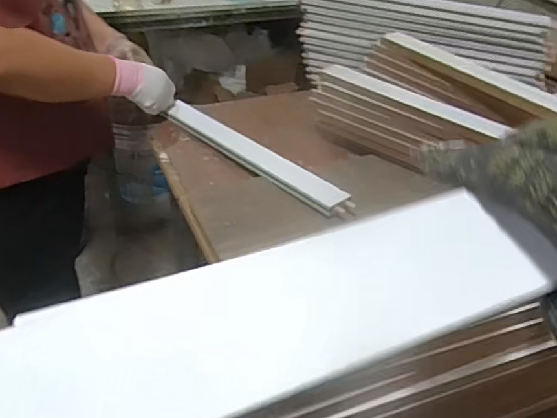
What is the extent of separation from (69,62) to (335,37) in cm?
52.0

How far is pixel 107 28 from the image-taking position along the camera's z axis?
96.5cm

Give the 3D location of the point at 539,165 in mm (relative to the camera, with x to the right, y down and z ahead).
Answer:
(92, -15, 175)

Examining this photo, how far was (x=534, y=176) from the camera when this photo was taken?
0.572 feet

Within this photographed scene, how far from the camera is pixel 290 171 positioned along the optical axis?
76.2 centimetres

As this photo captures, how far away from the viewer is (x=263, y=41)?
1874 millimetres

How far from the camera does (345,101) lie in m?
0.811

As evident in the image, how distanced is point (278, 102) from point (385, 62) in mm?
216

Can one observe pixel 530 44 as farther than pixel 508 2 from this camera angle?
No

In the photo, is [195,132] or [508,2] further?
[508,2]

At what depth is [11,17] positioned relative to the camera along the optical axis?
27.43 inches

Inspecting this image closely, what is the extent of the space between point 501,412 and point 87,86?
27.30 inches

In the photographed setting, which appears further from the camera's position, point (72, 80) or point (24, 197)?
point (24, 197)

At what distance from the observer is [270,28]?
76.30 inches

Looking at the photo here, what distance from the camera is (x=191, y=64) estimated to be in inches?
68.53

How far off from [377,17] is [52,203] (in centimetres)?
74.7

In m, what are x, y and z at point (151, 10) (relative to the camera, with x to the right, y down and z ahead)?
(-0.362, -0.565, 1.405)

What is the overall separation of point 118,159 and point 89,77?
3.361 ft

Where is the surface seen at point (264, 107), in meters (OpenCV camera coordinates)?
(-0.026, -0.197, 0.954)

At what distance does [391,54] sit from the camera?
2.811 ft

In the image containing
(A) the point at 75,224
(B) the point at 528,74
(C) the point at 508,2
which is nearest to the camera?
(B) the point at 528,74

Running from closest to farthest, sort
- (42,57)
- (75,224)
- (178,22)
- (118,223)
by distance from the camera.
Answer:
(42,57)
(75,224)
(178,22)
(118,223)

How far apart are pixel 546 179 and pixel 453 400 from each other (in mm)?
318
